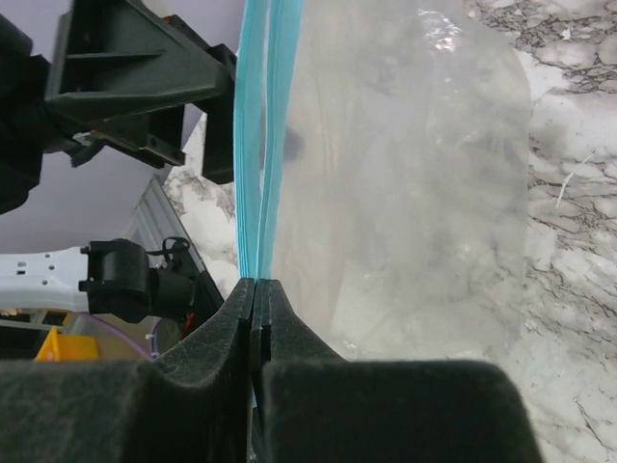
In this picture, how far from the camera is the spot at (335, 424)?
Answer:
3.1 centimeters, roughly.
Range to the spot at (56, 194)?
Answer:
It's about 67.9 centimeters away.
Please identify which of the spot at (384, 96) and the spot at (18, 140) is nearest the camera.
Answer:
The spot at (18, 140) is closer.
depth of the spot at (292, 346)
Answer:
It's 8.5 centimeters away.
